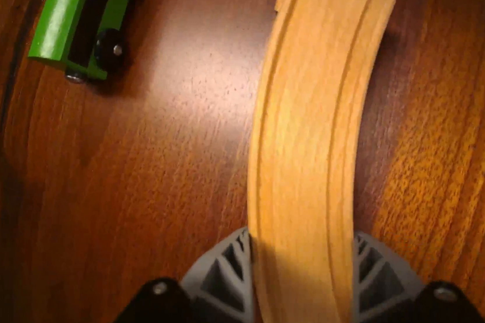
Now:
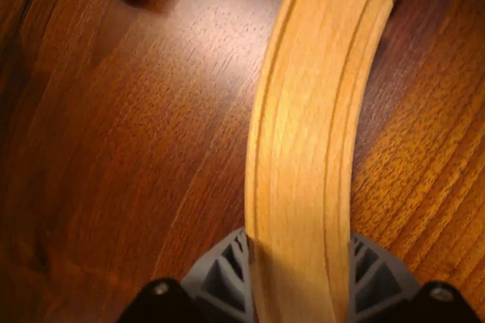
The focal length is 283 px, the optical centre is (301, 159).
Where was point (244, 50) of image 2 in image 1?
[230, 113]
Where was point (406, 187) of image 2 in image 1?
[432, 207]
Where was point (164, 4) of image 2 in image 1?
[138, 87]
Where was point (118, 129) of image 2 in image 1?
[124, 224]
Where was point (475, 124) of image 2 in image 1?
[484, 122]
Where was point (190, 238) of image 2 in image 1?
hidden
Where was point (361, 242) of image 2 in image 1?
on the gripper
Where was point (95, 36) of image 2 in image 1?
[78, 136]
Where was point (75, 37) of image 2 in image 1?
[58, 141]
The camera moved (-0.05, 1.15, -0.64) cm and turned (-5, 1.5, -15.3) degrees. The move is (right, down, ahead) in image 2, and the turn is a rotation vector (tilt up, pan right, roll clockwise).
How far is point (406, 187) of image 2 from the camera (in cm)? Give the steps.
Match in image 1: (432, 207)
Lens distortion: small
With the camera's turn undone = (432, 207) rotated by (5, -1.5, 15.3) degrees = (408, 213)
Parallax in y = 213 - 187 = 26 px
Pixels from centre = 213 - 159 = 54 px
Depth = (focal length · move down - pixels from centre · move ahead) / parallax = (283 · 1.15 - 54 · (-0.64)) / 26 = (325.45 - (-34.56)) / 26 = 360.01 / 26 = 13.8 cm
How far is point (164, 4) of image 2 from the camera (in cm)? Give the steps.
Match in image 1: (138, 87)
Lens distortion: too large to triangulate
Depth by eye ≈ 12.9 cm
